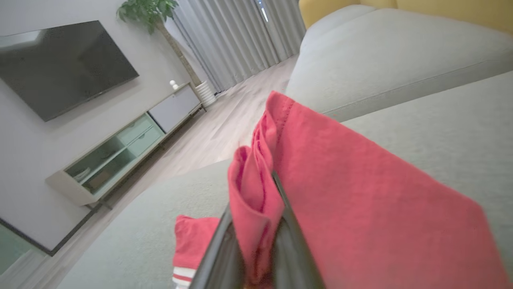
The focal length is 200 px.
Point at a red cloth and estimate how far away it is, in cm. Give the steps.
Location: (194, 230)
Edge pixels: (193, 268), (197, 219)
Size in pixels = √((197 - 193)² + (268 - 219)²) = 49 px
Real size ≈ 5.1 cm
Distance = focal length · real size / size in pixels = 200 · 5.1 / 49 = 20.8 cm
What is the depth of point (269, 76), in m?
2.850
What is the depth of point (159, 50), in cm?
295.3
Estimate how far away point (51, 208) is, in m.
1.579
